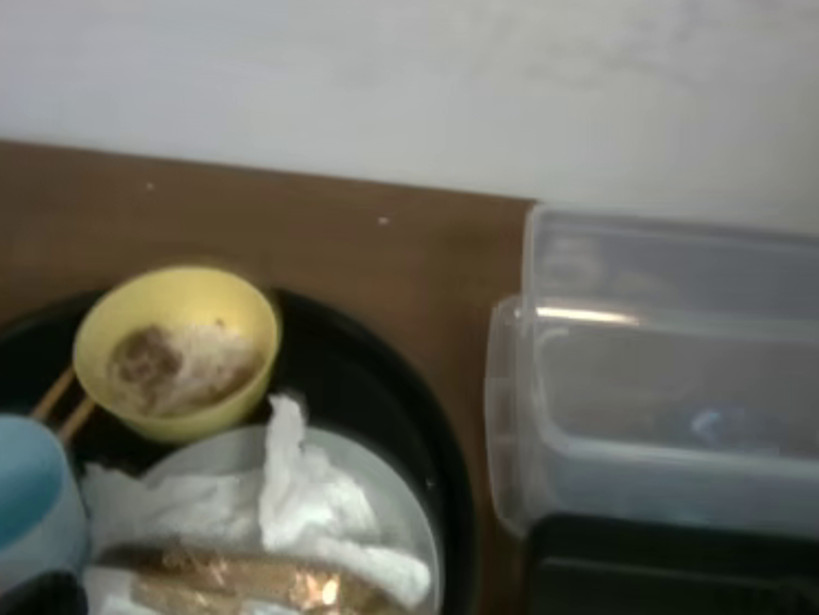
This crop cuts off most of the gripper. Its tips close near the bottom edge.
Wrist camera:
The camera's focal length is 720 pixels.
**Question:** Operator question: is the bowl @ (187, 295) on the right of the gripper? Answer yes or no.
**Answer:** no

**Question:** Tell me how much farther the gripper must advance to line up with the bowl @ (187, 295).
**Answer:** It's 376 millimetres.

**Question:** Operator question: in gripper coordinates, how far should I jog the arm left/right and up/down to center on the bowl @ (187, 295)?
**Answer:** It's 160 millimetres left and 94 millimetres down in the gripper's frame.

